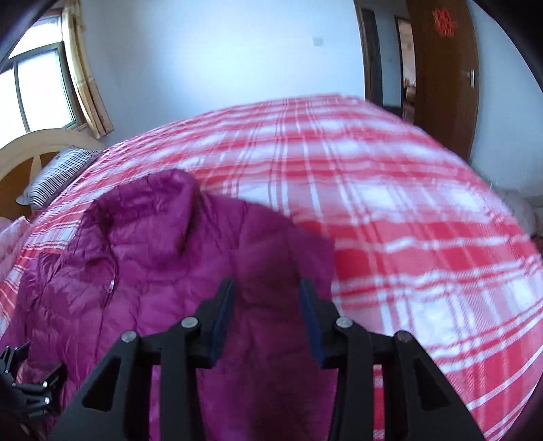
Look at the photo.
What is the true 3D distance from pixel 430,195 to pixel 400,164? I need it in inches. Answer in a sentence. The Euclidean distance from pixel 430,195 to pixel 400,164 measures 3.6in.
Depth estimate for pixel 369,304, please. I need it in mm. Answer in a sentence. The distance from the camera to pixel 369,304 is 142mm.
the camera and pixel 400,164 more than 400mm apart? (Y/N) N
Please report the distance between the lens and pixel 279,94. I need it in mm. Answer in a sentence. In camera coordinates, pixel 279,94 has a depth of 1605mm.
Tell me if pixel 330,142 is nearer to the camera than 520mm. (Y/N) Y
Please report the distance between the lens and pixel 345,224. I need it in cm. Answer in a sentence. From where the picture was taken, pixel 345,224 is about 20.8cm away.
